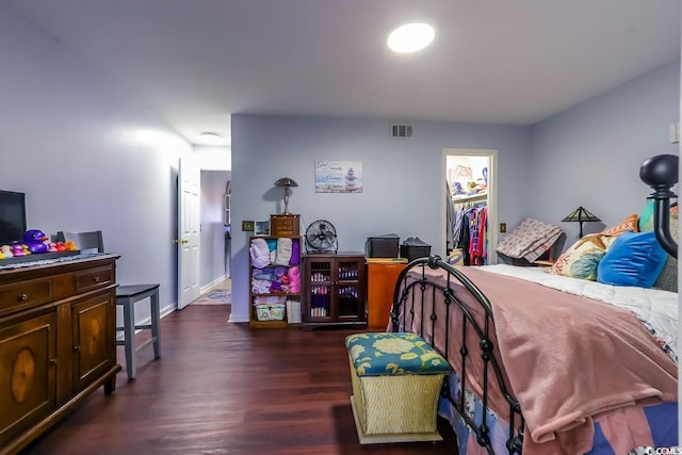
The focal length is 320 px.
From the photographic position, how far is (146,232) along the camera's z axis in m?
3.51

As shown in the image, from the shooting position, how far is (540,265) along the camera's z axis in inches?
139

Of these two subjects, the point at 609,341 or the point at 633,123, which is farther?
the point at 633,123

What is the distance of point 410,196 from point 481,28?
2.15 metres

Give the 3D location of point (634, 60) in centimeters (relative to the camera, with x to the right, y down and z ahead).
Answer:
(228, -130, 252)

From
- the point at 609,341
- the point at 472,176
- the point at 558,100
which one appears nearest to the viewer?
the point at 609,341

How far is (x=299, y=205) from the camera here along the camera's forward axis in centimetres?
391

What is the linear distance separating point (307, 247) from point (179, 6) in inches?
99.8

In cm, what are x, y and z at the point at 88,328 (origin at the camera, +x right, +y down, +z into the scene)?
(-146, 59, 188)

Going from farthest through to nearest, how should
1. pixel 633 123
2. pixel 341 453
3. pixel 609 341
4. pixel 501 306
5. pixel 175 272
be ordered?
pixel 175 272 → pixel 633 123 → pixel 341 453 → pixel 501 306 → pixel 609 341

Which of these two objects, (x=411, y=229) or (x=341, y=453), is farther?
(x=411, y=229)

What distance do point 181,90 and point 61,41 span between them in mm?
912

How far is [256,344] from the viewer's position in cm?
306

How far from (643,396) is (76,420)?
266 centimetres

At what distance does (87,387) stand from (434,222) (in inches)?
141

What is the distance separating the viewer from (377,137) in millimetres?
3982

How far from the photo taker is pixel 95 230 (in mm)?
2703

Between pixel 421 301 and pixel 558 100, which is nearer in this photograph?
pixel 421 301

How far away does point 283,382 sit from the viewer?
2318 millimetres

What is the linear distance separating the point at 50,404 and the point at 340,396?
1524mm

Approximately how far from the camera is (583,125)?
3373 mm

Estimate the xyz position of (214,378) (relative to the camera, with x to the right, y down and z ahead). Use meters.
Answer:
(-0.93, 1.11, 2.38)

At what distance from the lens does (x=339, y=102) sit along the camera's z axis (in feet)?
11.2
